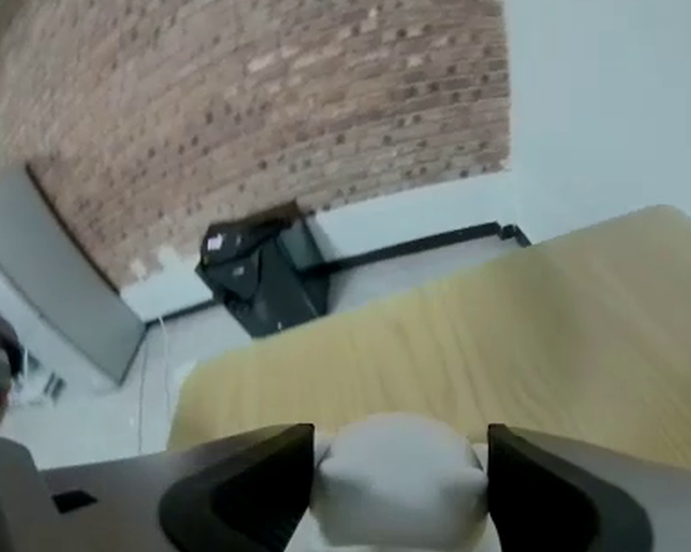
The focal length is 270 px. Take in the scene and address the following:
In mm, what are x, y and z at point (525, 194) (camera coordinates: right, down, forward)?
(824, -397, 1081)

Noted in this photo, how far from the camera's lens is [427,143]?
116.5cm

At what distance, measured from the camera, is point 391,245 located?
4.983 feet

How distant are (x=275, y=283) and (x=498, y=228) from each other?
1173 millimetres

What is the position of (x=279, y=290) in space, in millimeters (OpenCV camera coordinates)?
(-287, 61, 1196)

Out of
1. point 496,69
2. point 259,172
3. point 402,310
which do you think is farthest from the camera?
point 259,172

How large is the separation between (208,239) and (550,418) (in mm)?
1209

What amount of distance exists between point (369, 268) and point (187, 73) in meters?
1.320

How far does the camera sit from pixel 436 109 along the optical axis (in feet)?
3.481

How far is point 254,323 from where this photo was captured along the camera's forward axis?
1.346 m

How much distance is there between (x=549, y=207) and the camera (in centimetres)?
90.1

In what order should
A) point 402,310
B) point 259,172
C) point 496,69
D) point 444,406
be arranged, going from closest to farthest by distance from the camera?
point 444,406, point 402,310, point 496,69, point 259,172

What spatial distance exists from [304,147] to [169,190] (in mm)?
795

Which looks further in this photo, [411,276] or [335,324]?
[411,276]

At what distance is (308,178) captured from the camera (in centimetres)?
132.0

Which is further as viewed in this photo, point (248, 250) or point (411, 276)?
point (411, 276)

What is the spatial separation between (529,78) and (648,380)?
118.1 centimetres

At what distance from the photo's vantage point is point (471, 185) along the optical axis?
1255 mm

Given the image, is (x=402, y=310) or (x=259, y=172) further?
(x=259, y=172)

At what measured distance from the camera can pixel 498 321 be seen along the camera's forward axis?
192mm

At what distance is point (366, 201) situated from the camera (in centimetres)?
137.4

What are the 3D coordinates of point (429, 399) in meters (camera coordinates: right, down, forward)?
(0.056, 0.086, 0.172)

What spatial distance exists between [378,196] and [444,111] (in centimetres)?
50.8
